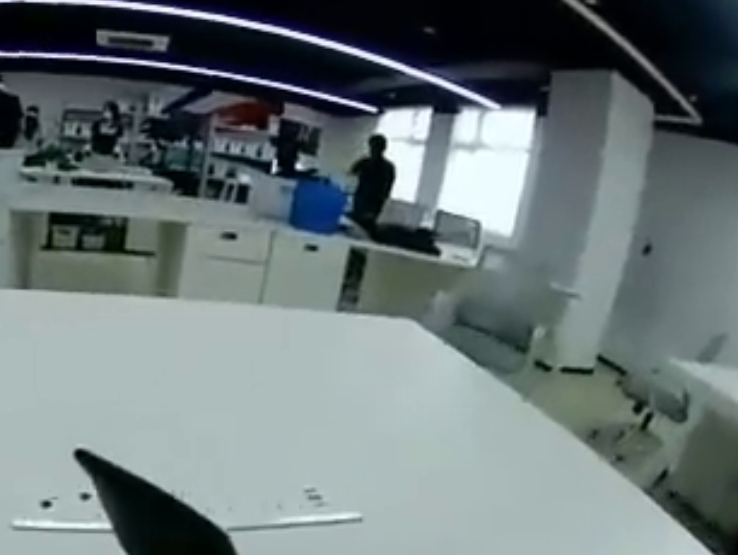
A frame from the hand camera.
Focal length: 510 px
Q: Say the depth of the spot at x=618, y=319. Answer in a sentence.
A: The spot at x=618, y=319 sits 468.4 cm from the camera.
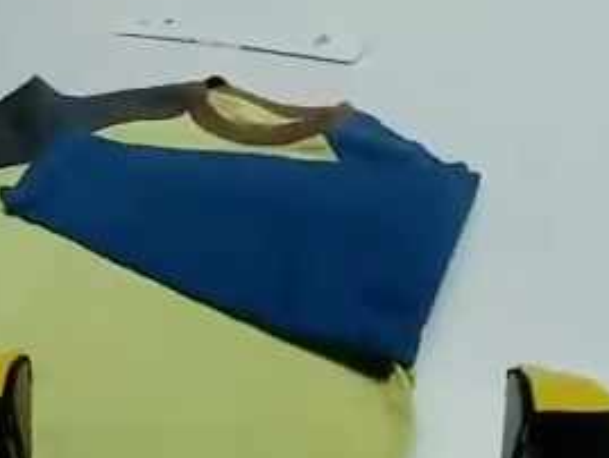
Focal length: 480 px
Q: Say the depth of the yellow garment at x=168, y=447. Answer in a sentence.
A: The yellow garment at x=168, y=447 sits 19.3 cm from the camera.
